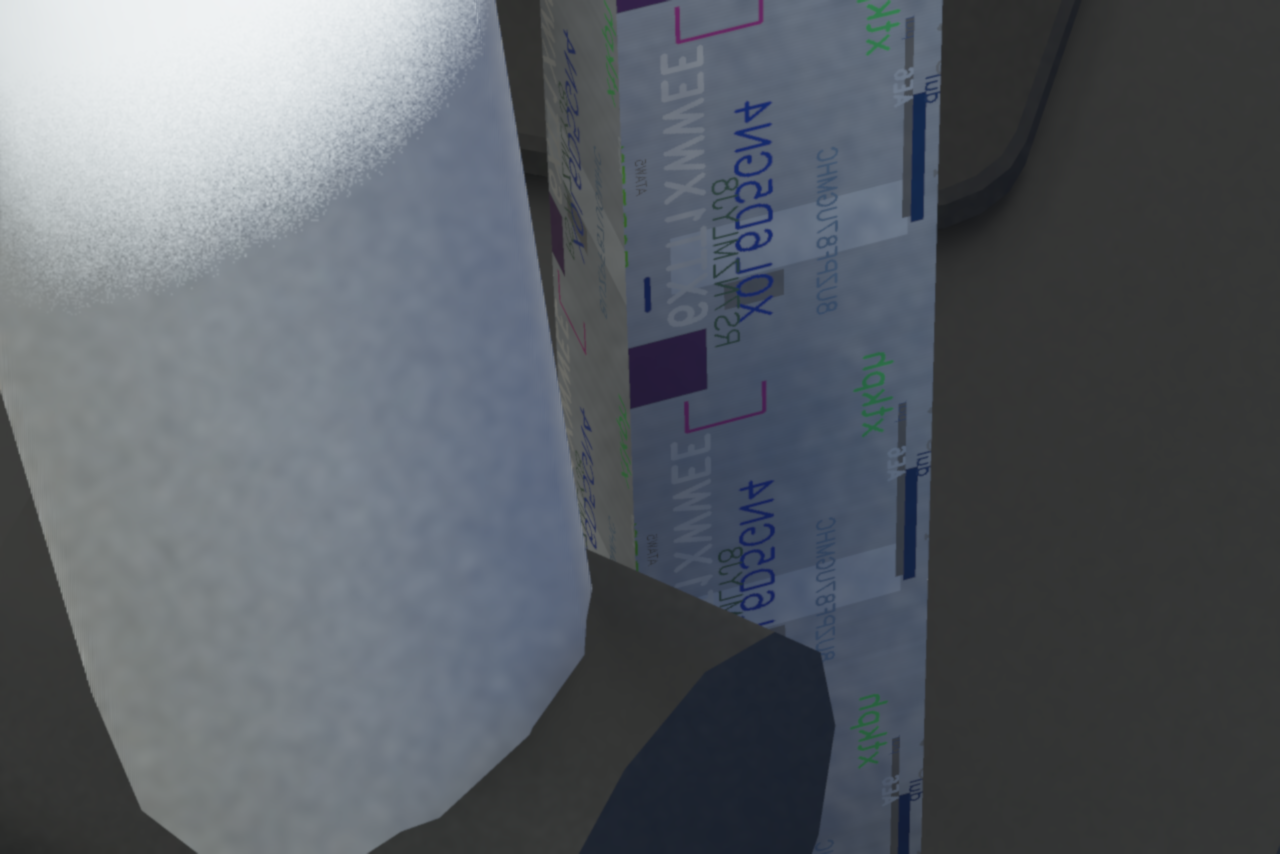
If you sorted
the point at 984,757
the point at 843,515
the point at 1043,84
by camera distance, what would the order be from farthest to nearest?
the point at 1043,84 → the point at 984,757 → the point at 843,515

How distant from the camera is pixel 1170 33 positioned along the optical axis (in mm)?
981

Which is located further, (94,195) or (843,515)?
(843,515)

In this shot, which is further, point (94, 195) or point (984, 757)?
point (984, 757)

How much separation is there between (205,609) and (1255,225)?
368 mm

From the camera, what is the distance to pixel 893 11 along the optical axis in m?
0.704

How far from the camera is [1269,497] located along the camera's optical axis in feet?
2.929

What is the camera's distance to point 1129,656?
86.7cm

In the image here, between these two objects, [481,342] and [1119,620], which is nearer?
[481,342]

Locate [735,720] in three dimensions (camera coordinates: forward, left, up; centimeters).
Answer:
(68.1, -1.3, -3.9)

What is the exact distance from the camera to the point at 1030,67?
3.149ft

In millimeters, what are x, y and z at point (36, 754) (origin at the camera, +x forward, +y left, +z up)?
(681, 81, -44)

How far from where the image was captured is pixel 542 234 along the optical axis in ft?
3.100

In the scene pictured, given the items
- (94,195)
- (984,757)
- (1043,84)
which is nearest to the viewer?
(94,195)

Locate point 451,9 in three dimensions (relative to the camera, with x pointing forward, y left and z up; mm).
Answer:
(565, 21, 47)

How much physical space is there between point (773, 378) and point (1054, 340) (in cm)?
18.4

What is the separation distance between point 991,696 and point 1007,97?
0.142m

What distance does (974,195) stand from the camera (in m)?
0.939

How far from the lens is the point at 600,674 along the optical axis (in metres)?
0.665

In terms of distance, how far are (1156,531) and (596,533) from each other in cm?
14.1

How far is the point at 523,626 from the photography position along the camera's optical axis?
645 millimetres

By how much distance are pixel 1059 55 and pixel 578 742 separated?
34.4cm
